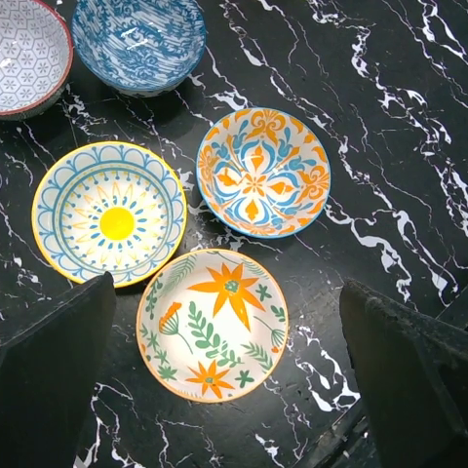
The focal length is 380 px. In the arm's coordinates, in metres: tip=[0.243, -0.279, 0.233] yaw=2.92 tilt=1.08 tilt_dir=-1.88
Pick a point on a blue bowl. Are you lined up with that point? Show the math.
Blue bowl: pixel (142, 46)
Going straight down, the gripper lands at: (189, 301)
Error right in the image: about -0.057 m
Error up in the image: about 0.256 m
Image right, in the arm's axes = (cos(yaw), sin(yaw)) = (cos(2.92), sin(2.92)) = (-0.976, 0.220)
Image up, in the arm's axes = (-sin(yaw), cos(yaw)) = (-0.220, -0.976)
Move = error right * image right + error up * image up = -0.057 * (-0.976, 0.220) + 0.256 * (-0.220, -0.976) = (-0.001, -0.262) m
New position = tip + move = (0.243, -0.279) + (-0.001, -0.262) = (0.242, -0.541) m
Length of the move = sqrt((-0.001)^2 + (-0.262)^2) = 0.262 m
Lined up (within 0.02 m)? 0.262 >= 0.02, so no
